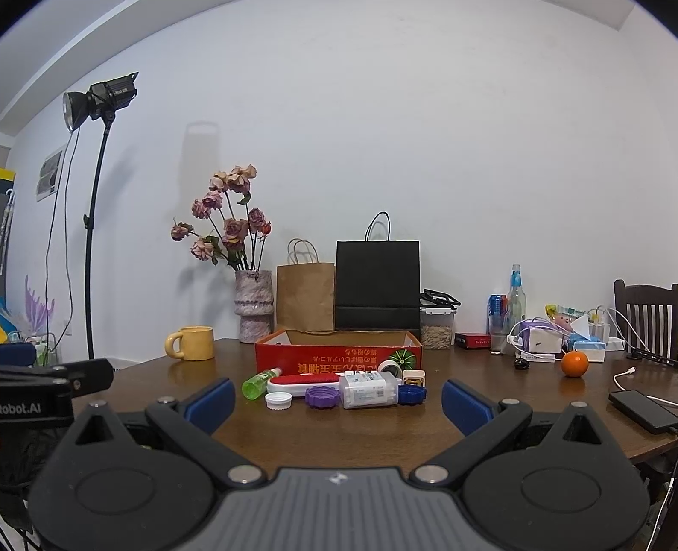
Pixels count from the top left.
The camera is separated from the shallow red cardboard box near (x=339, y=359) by 58.8cm.
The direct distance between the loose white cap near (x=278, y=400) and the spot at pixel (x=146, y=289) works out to 109.1cm.
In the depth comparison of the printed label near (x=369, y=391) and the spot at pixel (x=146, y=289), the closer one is the printed label near (x=369, y=391).
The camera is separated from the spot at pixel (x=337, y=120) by 110.6cm.
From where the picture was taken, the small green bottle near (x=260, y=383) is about 49.4cm away.
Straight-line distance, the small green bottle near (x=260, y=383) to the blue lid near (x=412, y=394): 24.7cm.
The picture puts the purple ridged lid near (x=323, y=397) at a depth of 45.3cm.
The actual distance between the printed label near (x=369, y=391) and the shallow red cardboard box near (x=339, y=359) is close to 14.8cm.
